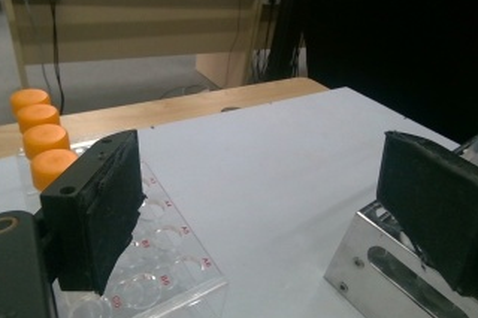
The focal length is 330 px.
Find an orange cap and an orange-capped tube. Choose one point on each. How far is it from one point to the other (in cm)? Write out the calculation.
Orange cap: pixel (54, 160), depth ≈ 14.8 cm
Orange-capped tube: pixel (39, 114), depth ≈ 17.8 cm
Gap across the image ≈ 3.4 cm
Depth gap = 17.8 − 14.8 = 3.0 cm
Distance = √(gap across the image² + depth gap²) = √(3.4² + 3.0²) = 4.5 cm
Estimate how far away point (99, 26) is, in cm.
139.1
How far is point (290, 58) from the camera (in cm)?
155.8
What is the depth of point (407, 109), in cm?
112.9
